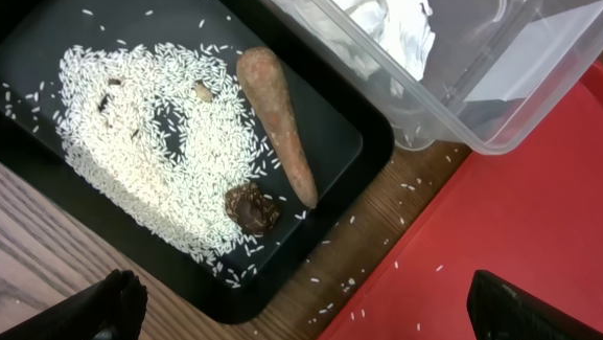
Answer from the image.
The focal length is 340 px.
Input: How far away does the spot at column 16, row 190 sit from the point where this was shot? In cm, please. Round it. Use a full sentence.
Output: The camera's distance to the spot at column 16, row 190 comes out to 25 centimetres.
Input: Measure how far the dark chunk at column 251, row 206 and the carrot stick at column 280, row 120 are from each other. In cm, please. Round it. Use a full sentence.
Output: Measured point to point, the dark chunk at column 251, row 206 and the carrot stick at column 280, row 120 are 7 centimetres apart.
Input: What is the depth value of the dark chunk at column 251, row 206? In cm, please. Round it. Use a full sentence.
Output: The camera is separated from the dark chunk at column 251, row 206 by 25 centimetres.
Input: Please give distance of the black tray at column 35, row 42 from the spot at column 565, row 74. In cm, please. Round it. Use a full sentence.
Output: Measured point to point, the black tray at column 35, row 42 and the spot at column 565, row 74 are 35 centimetres apart.
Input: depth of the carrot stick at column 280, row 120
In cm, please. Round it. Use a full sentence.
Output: Measured from the camera, the carrot stick at column 280, row 120 is 24 centimetres away.
